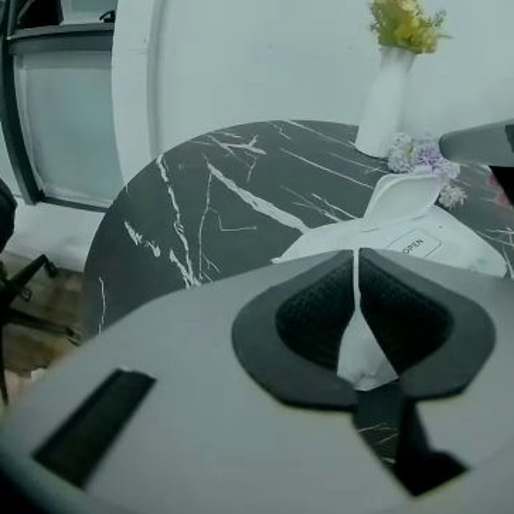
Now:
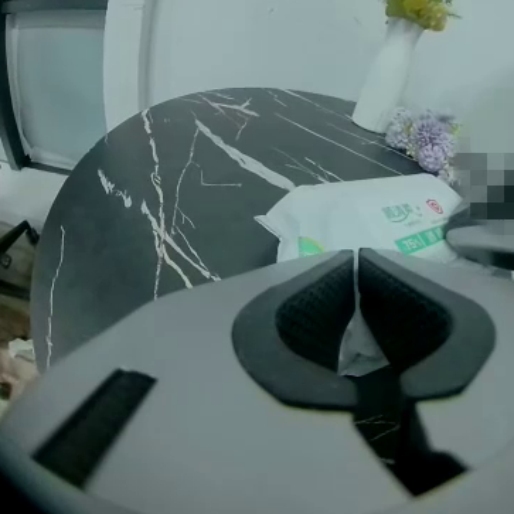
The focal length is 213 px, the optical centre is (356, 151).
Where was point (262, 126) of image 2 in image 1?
[270, 164]
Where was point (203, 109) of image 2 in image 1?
[213, 151]
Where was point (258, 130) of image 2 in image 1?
[267, 169]
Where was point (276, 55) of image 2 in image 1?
[278, 89]
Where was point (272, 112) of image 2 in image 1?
[278, 148]
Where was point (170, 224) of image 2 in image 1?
[197, 270]
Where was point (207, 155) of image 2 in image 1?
[222, 200]
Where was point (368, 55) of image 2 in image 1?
[367, 80]
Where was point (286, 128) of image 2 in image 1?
[293, 163]
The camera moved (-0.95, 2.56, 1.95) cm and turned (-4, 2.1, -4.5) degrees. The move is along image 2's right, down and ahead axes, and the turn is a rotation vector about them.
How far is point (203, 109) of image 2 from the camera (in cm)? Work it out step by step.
In image 1: (213, 151)
Lens distortion: too large to triangulate
Depth by eye ≈ 29.7 cm
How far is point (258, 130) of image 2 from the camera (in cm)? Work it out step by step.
In image 1: (267, 169)
Lens distortion: too large to triangulate
Depth by eye ≈ 29.5 cm
